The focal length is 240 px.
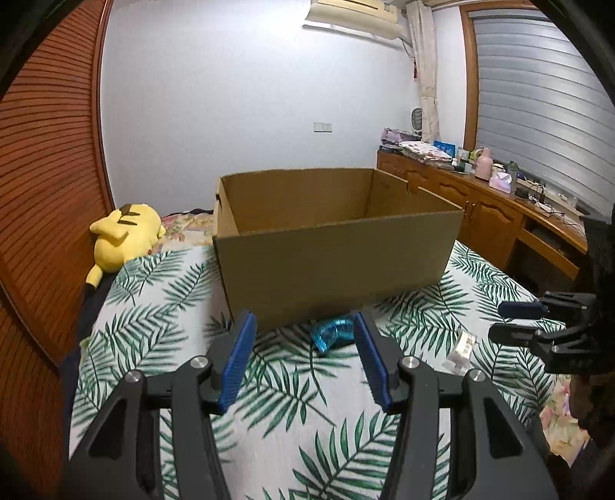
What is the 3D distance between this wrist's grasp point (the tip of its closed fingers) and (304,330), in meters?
0.134

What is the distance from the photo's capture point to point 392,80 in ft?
5.774

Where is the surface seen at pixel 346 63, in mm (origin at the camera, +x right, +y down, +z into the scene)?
(360, -1724, 1581)

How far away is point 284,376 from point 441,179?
1.738 m

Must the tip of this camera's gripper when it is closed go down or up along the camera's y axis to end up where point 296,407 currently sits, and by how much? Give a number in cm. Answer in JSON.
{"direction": "down", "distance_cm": 9.8}

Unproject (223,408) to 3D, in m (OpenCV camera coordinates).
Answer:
(-0.027, 0.051, 0.063)

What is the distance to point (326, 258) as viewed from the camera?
0.724 feet

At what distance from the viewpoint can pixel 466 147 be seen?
150.2cm

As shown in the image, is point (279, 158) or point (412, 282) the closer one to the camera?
point (412, 282)

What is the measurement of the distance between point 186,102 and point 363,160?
5.614 feet

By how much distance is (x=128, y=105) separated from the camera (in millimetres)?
1193

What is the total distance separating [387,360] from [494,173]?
68.71 inches

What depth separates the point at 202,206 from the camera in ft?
6.247

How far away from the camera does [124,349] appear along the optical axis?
202mm

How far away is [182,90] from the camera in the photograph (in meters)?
1.322

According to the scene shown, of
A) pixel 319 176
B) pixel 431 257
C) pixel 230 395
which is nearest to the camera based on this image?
pixel 230 395

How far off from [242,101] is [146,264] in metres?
1.745

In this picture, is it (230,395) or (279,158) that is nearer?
(230,395)

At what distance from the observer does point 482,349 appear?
214 millimetres

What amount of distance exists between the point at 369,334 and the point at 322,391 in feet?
0.425

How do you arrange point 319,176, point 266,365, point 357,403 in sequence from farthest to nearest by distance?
1. point 319,176
2. point 266,365
3. point 357,403

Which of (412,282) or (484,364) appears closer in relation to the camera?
(484,364)

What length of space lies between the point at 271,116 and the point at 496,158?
6.153ft

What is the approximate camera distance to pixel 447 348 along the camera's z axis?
22.4 centimetres

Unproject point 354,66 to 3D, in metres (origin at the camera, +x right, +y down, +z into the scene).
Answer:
(0.438, -1.721, 1.611)

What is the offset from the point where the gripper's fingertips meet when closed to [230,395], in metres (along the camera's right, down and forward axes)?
(-0.027, 0.016, -0.059)

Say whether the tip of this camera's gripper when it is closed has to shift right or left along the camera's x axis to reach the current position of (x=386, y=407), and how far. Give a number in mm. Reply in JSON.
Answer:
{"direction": "right", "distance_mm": 27}
